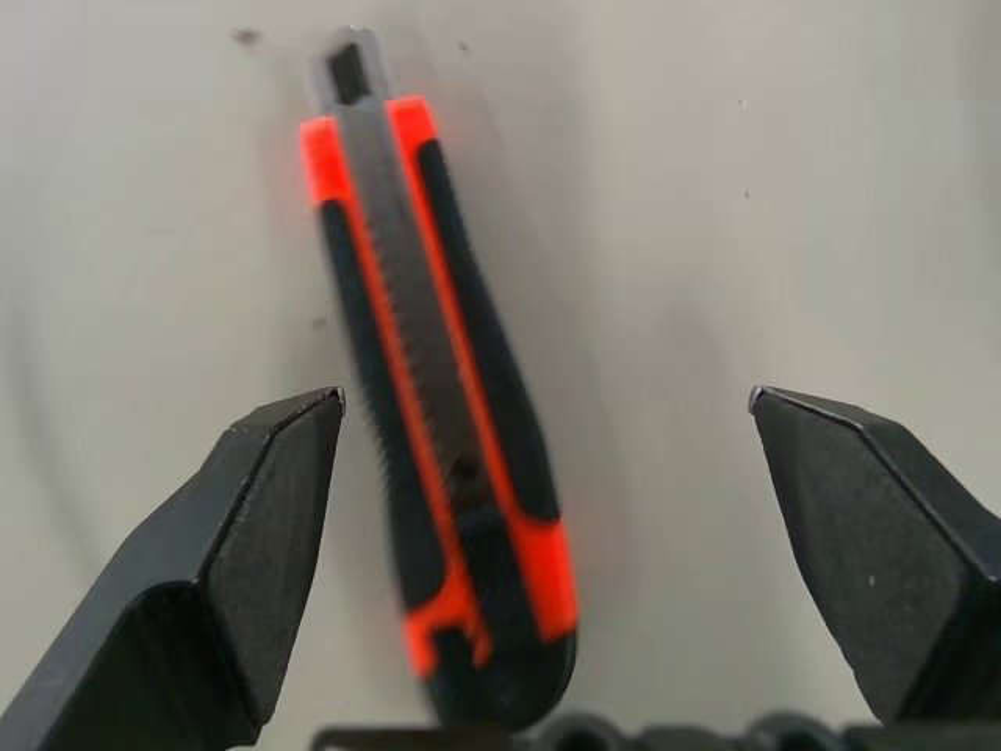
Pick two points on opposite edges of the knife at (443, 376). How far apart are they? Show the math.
Real size ≈ 2.9 cm
Opposite edges: (364, 394), (513, 362)
Size in the image = √((513 − 364)² + (394 − 362)²) = 152 px
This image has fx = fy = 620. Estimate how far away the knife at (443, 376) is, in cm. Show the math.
Depth = focal length × real size ÷ size in the image = 620 × 2.9 ÷ 152 = 11.8 cm
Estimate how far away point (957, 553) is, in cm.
6.0
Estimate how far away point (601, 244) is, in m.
0.133
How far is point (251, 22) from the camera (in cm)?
12.6
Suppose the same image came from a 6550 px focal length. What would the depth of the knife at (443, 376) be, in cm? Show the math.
Depth = focal length × real size ÷ size in the image = 6550 × 2.9 ÷ 152 = 125.0 cm
